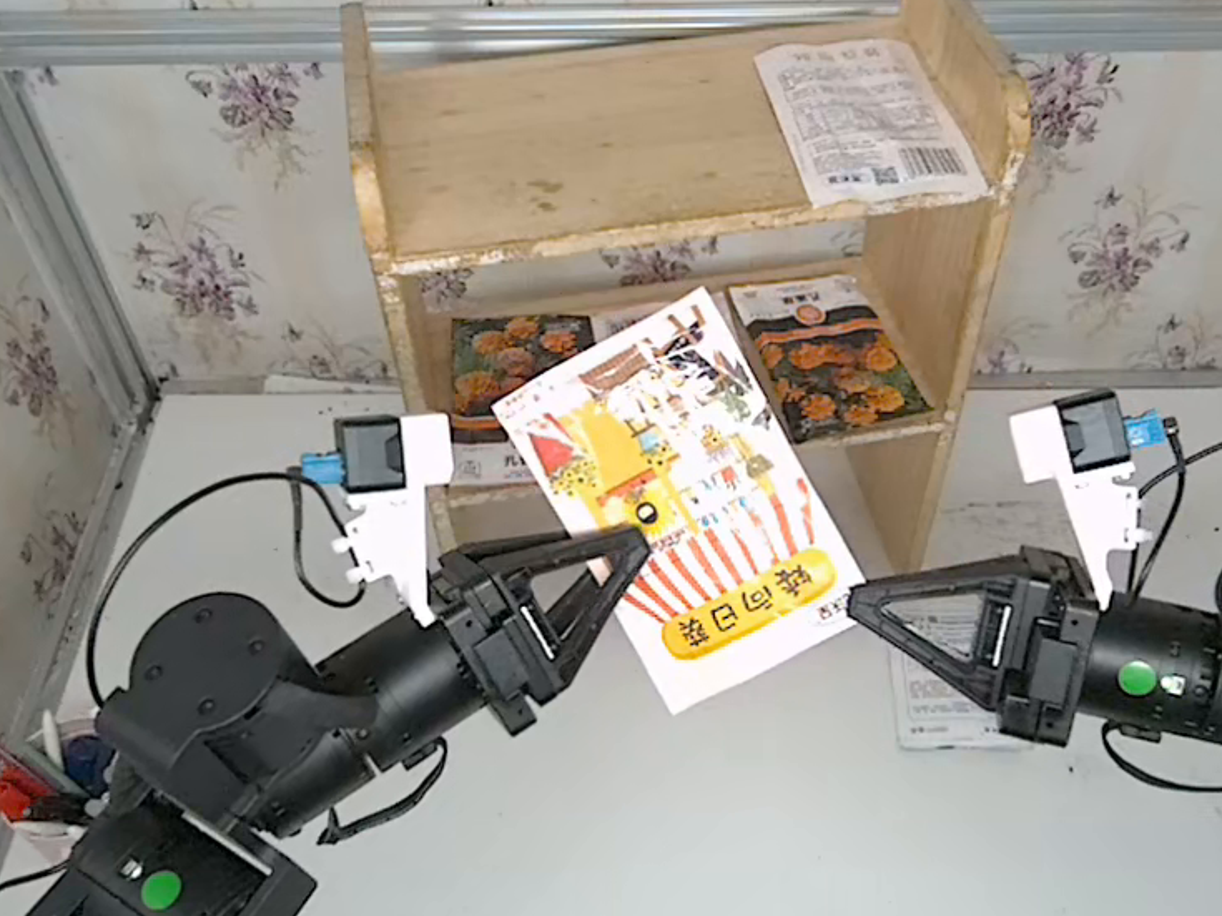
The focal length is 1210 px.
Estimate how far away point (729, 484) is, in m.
0.56
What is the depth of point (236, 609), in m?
0.46
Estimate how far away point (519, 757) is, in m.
1.00
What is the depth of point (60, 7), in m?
0.95
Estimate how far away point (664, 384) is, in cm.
55.6
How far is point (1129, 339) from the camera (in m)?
1.25
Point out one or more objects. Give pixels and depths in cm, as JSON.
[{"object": "white barcode seed bag", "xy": [853, 115], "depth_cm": 78.2}]
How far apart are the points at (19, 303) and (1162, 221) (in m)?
1.05
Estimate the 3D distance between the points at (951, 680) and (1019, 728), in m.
0.04
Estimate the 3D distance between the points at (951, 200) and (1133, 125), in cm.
42.2
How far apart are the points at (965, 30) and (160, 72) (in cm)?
65.8
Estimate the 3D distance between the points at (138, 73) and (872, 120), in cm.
62.8
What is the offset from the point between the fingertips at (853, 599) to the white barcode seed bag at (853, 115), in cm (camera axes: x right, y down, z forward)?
3.2, -29.3, 21.7
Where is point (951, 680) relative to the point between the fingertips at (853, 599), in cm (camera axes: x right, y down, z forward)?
4.1, 3.5, -2.0
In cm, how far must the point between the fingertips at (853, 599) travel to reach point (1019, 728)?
9.7
